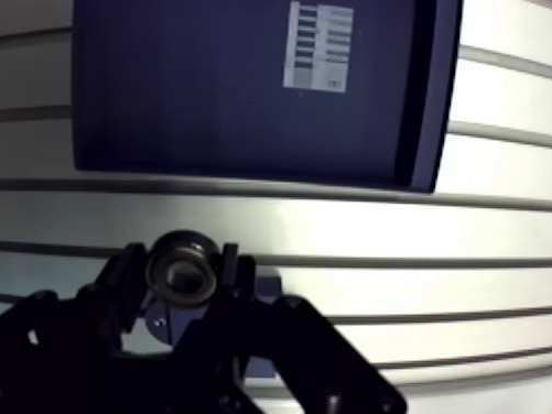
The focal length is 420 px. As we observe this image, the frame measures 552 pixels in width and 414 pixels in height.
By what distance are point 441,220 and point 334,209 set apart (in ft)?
0.255

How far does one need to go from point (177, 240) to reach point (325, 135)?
11.7cm

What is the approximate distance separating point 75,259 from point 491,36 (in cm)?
32.2

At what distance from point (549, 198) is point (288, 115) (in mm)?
210

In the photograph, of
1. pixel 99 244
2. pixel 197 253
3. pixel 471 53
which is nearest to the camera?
pixel 197 253

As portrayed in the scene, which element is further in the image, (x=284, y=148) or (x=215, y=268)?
(x=284, y=148)

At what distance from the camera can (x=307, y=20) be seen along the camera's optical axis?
0.220 m

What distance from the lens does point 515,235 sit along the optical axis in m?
0.285

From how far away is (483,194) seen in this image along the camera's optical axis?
0.271 meters

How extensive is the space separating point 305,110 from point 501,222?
16.9cm

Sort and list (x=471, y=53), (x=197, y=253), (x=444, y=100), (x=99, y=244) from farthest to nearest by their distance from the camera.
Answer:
(x=99, y=244) → (x=471, y=53) → (x=444, y=100) → (x=197, y=253)

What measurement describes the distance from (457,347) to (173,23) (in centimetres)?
32.6

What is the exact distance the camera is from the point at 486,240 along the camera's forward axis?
28.5 cm

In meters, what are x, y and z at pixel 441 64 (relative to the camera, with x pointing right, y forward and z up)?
(0.091, 0.210, 0.079)

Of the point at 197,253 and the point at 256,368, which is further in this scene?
the point at 256,368

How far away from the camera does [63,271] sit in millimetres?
280

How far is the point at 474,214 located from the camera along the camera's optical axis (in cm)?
27.7

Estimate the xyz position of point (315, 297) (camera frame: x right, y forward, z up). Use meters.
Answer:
(0.028, 0.296, -0.065)

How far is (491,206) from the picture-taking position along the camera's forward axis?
27.8 cm

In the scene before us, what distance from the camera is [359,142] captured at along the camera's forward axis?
0.812 ft

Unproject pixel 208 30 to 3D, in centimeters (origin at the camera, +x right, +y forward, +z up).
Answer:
(-3.7, 22.0, 9.9)

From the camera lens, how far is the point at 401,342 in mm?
317

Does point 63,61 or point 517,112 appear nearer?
point 63,61
